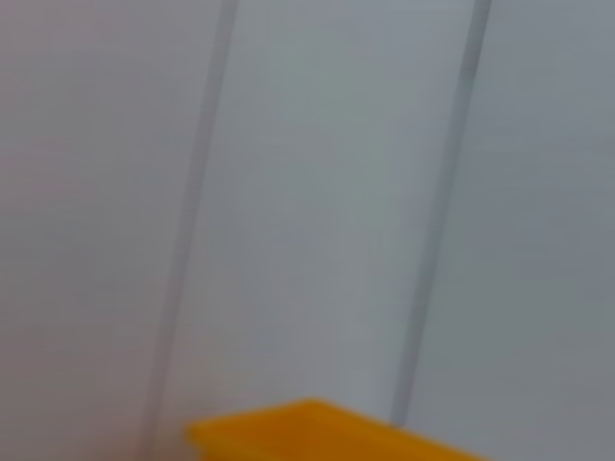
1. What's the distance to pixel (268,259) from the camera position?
about 64.3 cm
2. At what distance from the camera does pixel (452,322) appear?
about 90.3 cm
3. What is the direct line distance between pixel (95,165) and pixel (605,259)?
about 53.3 cm
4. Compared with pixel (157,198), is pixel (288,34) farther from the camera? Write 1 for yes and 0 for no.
1
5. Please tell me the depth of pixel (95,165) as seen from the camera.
about 47.3 cm
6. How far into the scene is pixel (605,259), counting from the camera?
about 83.4 cm
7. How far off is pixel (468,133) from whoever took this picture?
about 89.4 cm
